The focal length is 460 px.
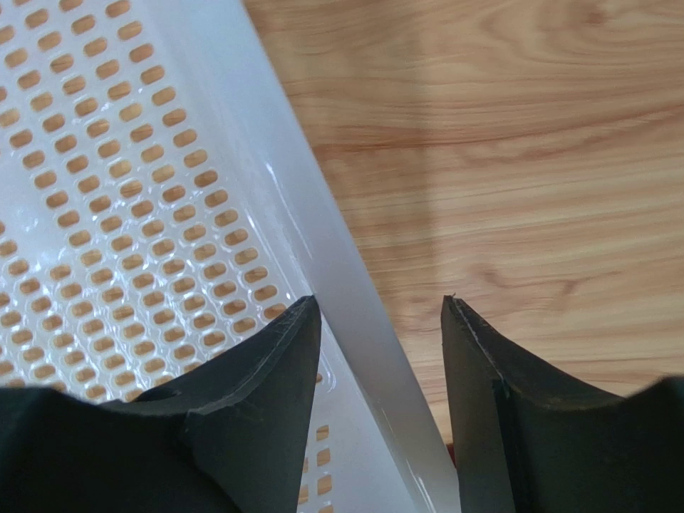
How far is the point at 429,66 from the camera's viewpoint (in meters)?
0.209

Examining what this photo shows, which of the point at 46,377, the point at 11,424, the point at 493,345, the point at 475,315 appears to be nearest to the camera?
the point at 11,424

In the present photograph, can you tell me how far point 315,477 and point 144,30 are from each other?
0.212 metres

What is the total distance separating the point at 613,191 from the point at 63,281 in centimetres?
26.5

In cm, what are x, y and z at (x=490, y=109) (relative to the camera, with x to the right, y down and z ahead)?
(7.0, -7.0, 21.1)

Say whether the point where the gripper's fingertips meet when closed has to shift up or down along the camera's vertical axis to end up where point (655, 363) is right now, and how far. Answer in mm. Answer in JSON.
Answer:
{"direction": "down", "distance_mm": 40}

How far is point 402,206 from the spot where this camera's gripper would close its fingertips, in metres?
0.084

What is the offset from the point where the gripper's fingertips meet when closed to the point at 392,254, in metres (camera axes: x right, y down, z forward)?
(0.013, -0.018, 0.075)

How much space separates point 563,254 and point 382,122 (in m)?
0.111

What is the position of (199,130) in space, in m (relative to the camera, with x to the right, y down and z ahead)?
(-0.061, -0.055, 0.204)

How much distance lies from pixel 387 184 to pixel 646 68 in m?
0.136

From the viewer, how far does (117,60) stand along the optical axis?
0.661 feet

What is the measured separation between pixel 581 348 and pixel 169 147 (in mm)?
223

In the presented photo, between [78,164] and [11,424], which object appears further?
[78,164]

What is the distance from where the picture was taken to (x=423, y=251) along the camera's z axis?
223 millimetres

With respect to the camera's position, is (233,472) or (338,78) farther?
(338,78)

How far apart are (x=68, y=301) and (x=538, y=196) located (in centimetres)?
22.7

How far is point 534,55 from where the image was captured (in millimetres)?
207

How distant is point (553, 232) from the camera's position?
0.220 metres

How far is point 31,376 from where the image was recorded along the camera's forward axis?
0.747ft

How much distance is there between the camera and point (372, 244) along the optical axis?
22.3 cm

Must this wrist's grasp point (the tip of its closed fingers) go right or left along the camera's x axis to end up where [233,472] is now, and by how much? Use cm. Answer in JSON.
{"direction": "left", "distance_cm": 2.8}

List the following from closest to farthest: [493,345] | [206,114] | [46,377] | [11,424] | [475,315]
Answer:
[11,424] → [493,345] → [475,315] → [206,114] → [46,377]

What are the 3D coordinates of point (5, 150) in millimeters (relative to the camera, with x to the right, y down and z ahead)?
(-145, -46, 210)

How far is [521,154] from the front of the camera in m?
0.214

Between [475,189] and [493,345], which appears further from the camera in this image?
[475,189]

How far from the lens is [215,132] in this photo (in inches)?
8.02
